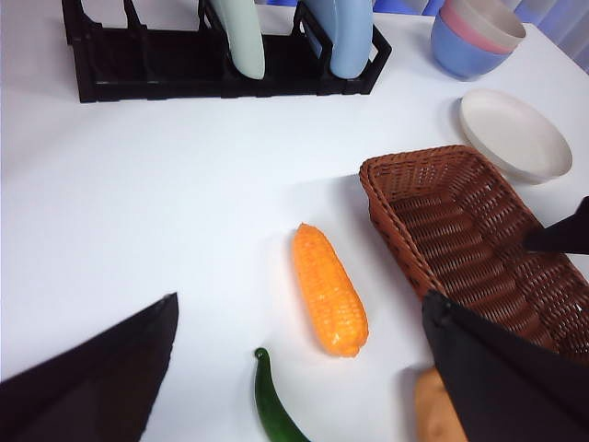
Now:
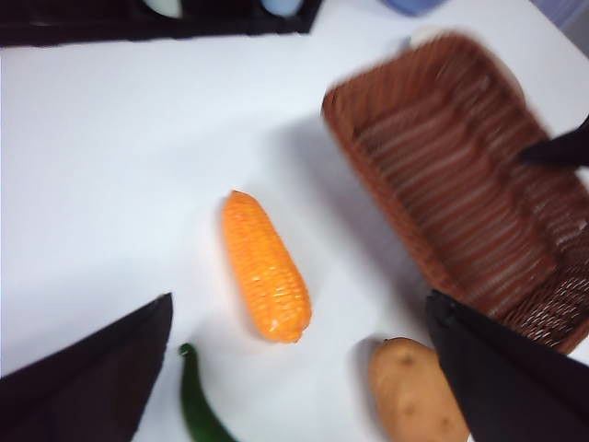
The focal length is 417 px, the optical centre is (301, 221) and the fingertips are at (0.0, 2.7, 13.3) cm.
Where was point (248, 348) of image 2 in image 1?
[314, 359]
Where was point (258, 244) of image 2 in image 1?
[323, 268]
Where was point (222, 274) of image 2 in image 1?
[290, 294]
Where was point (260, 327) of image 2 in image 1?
[325, 340]
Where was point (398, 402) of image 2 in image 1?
[429, 422]
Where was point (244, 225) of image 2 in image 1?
[312, 252]
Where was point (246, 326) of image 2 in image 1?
[312, 339]
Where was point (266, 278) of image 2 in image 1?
[330, 297]
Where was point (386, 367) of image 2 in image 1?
[424, 391]
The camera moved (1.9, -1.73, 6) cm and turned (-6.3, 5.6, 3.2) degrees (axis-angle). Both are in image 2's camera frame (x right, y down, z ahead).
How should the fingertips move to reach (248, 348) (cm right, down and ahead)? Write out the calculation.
Match in image 1: (314, 359)
Lens distortion: small
With the camera's turn undone = (314, 359) rotated by (6.3, -5.6, -3.2) degrees = (280, 310)
Disparity in y = 310 - 348 = -38 px
Pixels from centre = 310 - 221 = 89 px
Depth = (focal length * move down - pixels from centre * move ahead) / disparity = (417 * (-1.73) - 89 * 6) / (-38) = (-721.41 - 534) / (-38) = -1255.41 / (-38) = 33.0 cm
Right of the camera = (x - centre x) * depth / focal length = (248 - 301) * 33.0 / 417 = -4.2 cm
Down from the camera = (y - centre y) * depth / focal length = (348 - 221) * 33.0 / 417 = 10.1 cm
From the fingertips = (right, down, depth) - fingertips = (-4.2, 10.1, 33.0) - (0.0, 2.7, 13.3) = (-4.2, 7.4, 19.7) cm
Would the fingertips close on that exact spot? no
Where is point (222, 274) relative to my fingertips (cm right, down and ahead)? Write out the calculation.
Match in image 1: (290, 294)
Lens distortion: small
With the camera's turn undone = (290, 294) rotated by (6.3, -5.6, -3.2) degrees = (252, 249)
Disparity in x = 252 - 222 = 30 px
Pixels from centre = 252 - 301 = -49 px
Depth = (focal length * move right - pixels from centre * move ahead) / disparity = (417 * 1.9 - (-49) * 6) / 30 = (792.3 - (-294)) / 30 = 1086.3 / 30 = 36.2 cm
Right of the camera = (x - centre x) * depth / focal length = (222 - 301) * 36.2 / 417 = -6.9 cm
Down from the camera = (y - centre y) * depth / focal length = (274 - 221) * 36.2 / 417 = 4.6 cm
From the fingertips = (right, down, depth) - fingertips = (-6.9, 4.6, 36.2) - (0.0, 2.7, 13.3) = (-6.9, 1.9, 22.9) cm
Would the fingertips close on that exact spot? no
